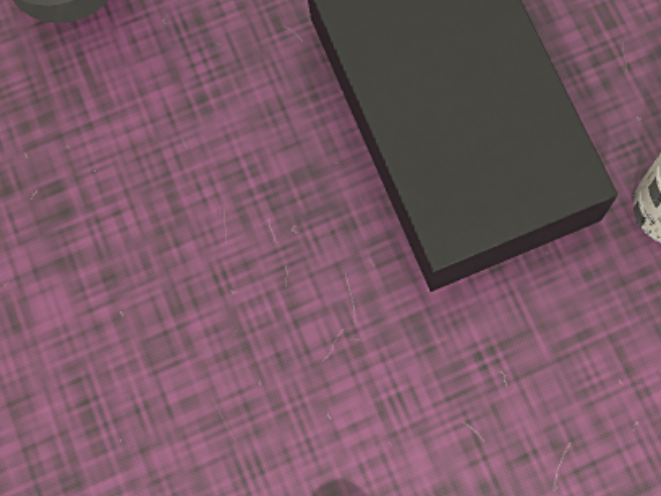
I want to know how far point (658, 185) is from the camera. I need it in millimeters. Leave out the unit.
654
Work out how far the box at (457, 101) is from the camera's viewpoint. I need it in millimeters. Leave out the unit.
686
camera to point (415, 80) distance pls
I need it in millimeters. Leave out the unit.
691
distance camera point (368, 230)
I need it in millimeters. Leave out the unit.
733
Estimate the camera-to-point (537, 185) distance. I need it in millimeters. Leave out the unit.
670
